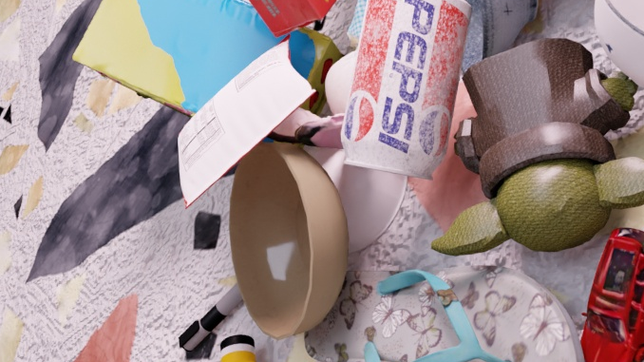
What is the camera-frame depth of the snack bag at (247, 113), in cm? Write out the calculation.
Edges: (181, 192), (306, 79)
Actual span parallel to the image plane ≈ 13.5 cm
Span in the image = √((306 - 181)² + (192 - 79)²) = 169 px
Focal length ≈ 870 px
Distance = focal length · actual span / span in the image = 870 · 13.5 / 169 = 69.5 cm
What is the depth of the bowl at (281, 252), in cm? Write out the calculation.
Edges: (289, 143), (287, 337)
Actual span parallel to the image plane ≈ 15.3 cm
Span in the image = √((289 - 287)² + (337 - 143)²) = 194 px
Distance = focal length · actual span / span in the image = 870 · 15.3 / 194 = 68.6 cm
